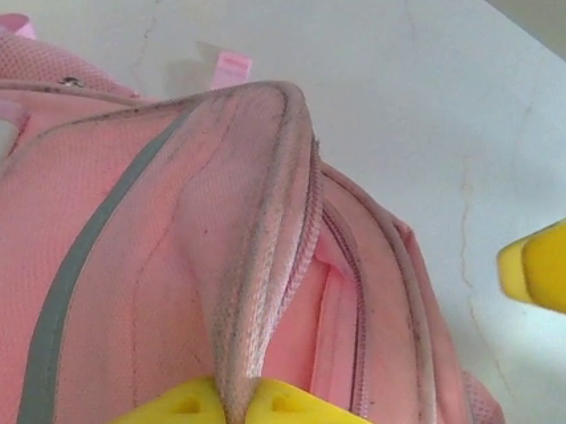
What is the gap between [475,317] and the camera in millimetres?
373

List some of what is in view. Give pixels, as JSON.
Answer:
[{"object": "pink backpack", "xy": [137, 281]}]

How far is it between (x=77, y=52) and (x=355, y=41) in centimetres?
23.0

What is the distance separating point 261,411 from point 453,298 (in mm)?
322

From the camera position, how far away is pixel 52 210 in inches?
8.20

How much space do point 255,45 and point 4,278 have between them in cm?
29.0

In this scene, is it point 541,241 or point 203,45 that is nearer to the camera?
point 541,241

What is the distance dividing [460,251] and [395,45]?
7.46 inches

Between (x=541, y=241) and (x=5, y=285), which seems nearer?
(x=541, y=241)

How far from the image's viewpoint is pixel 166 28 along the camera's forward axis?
1.319ft

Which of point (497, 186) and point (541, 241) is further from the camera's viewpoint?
point (497, 186)

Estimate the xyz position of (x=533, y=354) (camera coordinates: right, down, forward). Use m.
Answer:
(0.171, 0.098, 0.374)

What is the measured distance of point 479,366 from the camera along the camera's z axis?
35.8cm

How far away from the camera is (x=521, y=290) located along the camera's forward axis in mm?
121

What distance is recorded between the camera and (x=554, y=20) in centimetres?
57.3

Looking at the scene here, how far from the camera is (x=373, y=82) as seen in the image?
1.437 ft

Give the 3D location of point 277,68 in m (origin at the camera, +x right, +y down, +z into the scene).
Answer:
(-0.005, -0.114, 0.416)

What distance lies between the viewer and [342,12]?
463 millimetres
